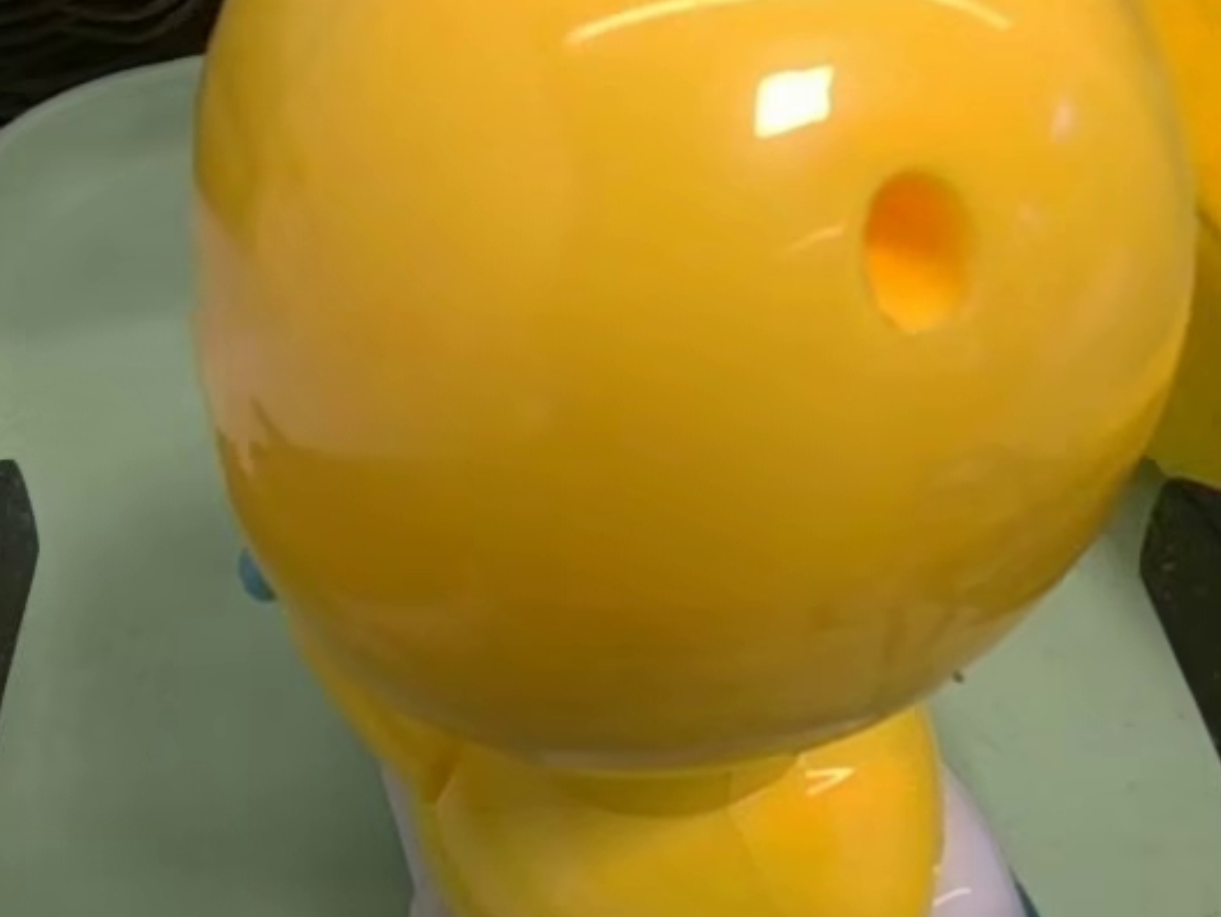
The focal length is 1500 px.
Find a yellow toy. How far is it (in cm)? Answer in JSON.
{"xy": [692, 184], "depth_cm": 6.1}
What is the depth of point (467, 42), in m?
0.06
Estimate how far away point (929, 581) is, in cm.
7.0
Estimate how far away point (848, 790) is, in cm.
10.7
